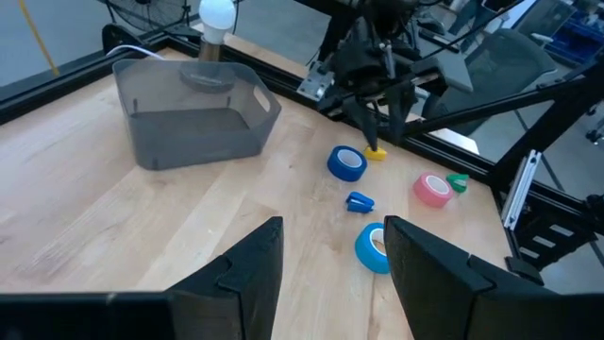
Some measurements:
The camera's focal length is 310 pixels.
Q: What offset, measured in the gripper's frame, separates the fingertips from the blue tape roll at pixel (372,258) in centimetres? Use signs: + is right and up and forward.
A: 7.2, -17.1, 22.1
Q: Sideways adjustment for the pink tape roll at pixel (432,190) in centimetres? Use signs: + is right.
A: 20.0
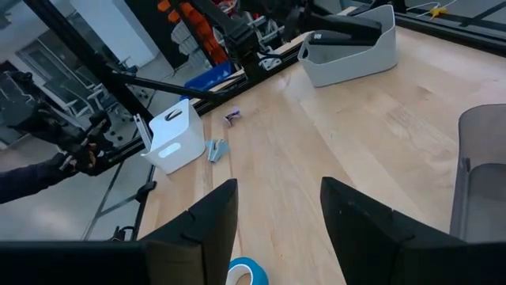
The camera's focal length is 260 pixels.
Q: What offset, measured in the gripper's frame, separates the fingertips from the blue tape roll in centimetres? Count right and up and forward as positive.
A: -2.4, -20.9, 15.9
